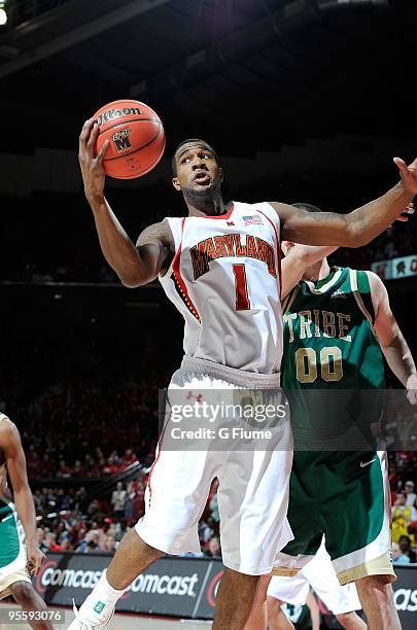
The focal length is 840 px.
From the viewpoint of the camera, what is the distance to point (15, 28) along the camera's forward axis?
1684cm

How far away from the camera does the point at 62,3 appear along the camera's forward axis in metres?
16.7

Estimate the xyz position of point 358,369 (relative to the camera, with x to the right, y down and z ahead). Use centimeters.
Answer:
(75, 27, 423)

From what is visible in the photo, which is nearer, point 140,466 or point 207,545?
point 207,545

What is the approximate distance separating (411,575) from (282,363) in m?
3.26

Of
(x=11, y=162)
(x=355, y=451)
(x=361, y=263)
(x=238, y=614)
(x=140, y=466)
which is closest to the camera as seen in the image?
(x=238, y=614)

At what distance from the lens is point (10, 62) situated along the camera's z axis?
58.5 ft

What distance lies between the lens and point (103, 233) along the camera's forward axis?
3.28 metres

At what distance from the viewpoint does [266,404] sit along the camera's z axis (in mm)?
3471

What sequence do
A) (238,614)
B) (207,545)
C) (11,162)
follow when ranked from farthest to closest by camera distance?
(11,162), (207,545), (238,614)

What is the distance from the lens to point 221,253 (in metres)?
3.54

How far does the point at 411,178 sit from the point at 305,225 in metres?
0.55

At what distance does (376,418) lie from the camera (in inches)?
164

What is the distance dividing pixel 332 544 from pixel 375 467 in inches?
16.4

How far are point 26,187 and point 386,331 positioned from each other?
2048cm

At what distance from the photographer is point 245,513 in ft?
10.8

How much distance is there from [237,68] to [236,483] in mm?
16259

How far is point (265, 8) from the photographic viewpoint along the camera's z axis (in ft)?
53.9

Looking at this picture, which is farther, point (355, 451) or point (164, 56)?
point (164, 56)

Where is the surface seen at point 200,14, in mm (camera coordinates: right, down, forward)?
(-165, -6021, 16938)

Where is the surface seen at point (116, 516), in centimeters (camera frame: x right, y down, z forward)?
(-149, 327, 1373)

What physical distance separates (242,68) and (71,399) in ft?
29.6
